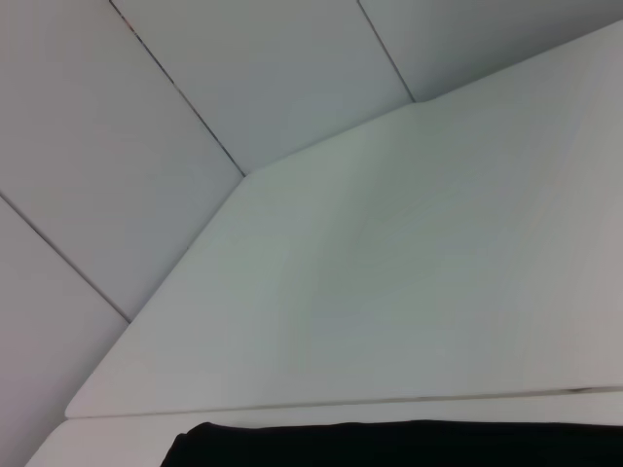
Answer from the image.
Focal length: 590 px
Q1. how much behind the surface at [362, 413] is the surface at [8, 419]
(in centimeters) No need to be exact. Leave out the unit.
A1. 33

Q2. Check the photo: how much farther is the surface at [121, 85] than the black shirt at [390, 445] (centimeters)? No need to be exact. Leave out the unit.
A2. 55

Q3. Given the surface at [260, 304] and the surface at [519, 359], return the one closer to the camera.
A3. surface at [519, 359]

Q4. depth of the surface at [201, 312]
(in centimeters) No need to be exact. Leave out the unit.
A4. 81

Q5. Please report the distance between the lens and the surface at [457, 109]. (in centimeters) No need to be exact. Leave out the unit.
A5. 82

